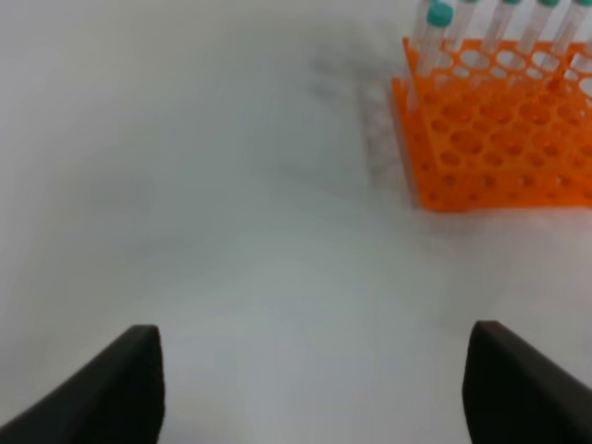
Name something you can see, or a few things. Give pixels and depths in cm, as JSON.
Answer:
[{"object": "bare table", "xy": [232, 232], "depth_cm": 45.9}, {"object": "rack", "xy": [499, 139], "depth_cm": 48.2}]

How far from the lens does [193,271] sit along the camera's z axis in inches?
17.09

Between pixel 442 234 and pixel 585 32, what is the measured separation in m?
0.390

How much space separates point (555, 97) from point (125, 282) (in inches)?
16.16

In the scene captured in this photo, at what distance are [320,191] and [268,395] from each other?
186mm

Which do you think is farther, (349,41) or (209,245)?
(349,41)

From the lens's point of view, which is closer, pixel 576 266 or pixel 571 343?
pixel 571 343

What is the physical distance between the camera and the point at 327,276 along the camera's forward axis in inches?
17.42

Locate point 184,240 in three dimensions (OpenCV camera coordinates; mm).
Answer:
(-88, 17, 451)

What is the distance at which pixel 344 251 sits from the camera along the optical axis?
458 millimetres

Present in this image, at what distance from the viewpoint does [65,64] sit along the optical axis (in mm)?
568

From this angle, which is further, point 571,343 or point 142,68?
point 142,68

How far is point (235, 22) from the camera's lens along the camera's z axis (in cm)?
63.7

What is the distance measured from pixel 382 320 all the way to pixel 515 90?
26.3 centimetres

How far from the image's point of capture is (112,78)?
1.840 ft

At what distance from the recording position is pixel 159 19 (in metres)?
0.628

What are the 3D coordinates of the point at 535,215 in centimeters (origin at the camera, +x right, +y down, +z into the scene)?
(21.3, -0.3, 50.3)

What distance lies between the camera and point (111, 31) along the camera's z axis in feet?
1.994
